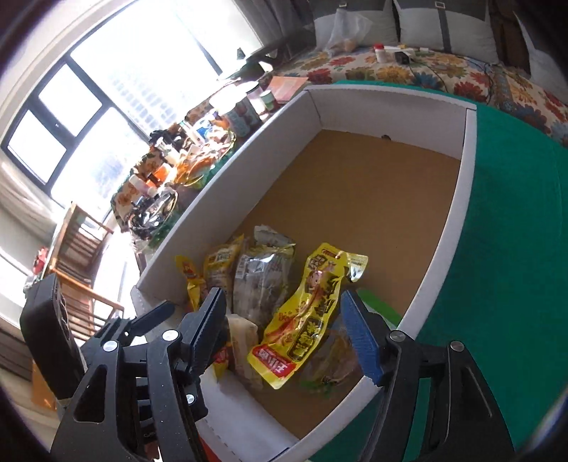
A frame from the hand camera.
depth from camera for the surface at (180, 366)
Its depth is about 64 millimeters.
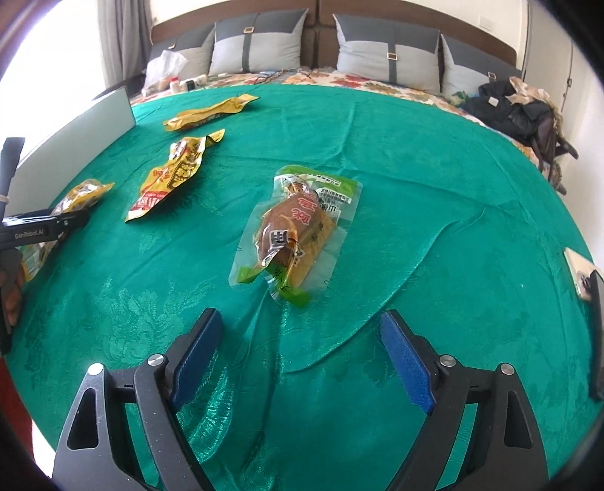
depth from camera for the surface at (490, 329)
Its depth is about 106 millimeters.
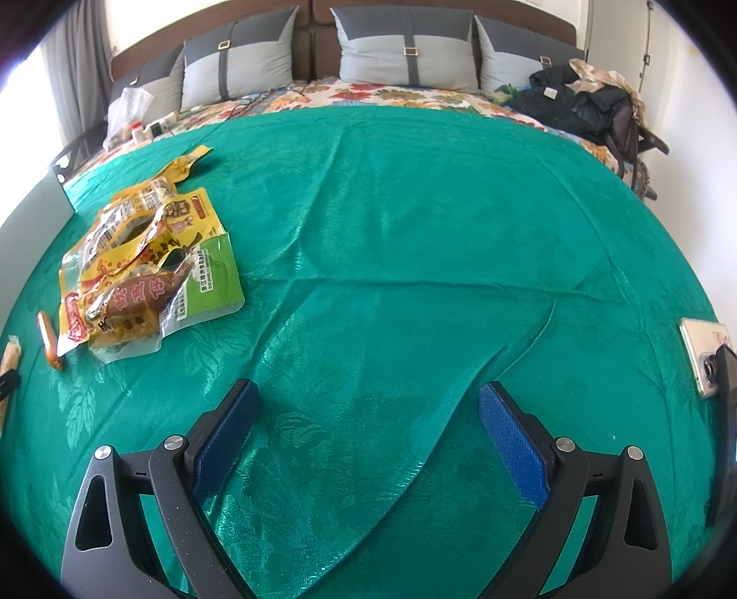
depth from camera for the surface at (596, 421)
Its depth is about 97 millimeters.
